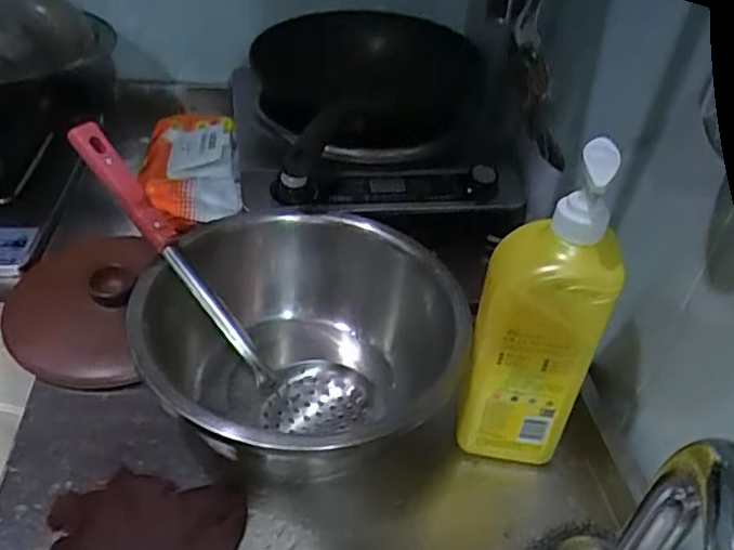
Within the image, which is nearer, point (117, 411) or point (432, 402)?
point (432, 402)

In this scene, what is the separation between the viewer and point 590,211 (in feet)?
1.40

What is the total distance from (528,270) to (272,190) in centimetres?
37.7

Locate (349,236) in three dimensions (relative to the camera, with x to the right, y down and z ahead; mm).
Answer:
(-17, -38, 624)

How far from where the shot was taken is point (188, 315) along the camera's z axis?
0.55m

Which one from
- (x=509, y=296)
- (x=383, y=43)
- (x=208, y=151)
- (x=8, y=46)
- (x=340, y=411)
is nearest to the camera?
(x=509, y=296)

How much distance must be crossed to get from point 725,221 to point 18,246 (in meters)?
0.65

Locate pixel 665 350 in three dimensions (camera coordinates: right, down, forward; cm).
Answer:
(23.8, 6.0, 50.8)

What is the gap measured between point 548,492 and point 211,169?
1.692 ft

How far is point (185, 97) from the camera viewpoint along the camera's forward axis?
1071mm

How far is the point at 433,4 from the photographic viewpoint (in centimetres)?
103.1

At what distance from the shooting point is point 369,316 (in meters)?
0.62

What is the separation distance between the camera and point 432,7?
104.3 cm

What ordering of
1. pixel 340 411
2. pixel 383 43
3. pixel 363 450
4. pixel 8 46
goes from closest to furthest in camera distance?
pixel 363 450 < pixel 340 411 < pixel 8 46 < pixel 383 43

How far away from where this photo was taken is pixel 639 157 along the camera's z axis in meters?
0.53

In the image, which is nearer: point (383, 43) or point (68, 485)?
point (68, 485)

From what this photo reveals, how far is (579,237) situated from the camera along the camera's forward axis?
43.3 cm

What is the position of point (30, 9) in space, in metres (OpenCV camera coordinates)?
(-0.369, -0.292, 0.702)

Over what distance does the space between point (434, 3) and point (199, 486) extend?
0.84m

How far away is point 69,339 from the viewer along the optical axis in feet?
1.93

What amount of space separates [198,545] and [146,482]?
2.39 inches

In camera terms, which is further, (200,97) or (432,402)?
(200,97)

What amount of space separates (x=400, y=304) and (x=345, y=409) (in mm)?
109
